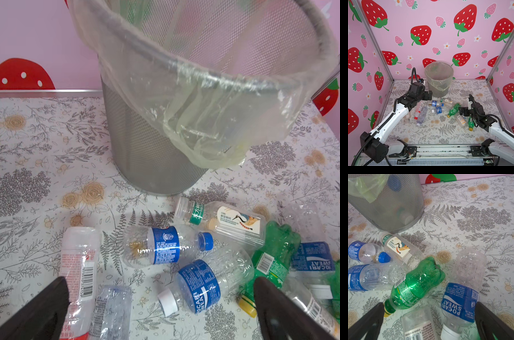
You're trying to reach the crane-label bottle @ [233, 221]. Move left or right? Right.
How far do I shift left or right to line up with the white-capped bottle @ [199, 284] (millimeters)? Right 57 millimeters.
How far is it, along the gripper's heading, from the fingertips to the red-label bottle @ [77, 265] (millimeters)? Around 129 millimeters.
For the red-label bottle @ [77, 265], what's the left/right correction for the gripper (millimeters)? Left 117 millimeters.
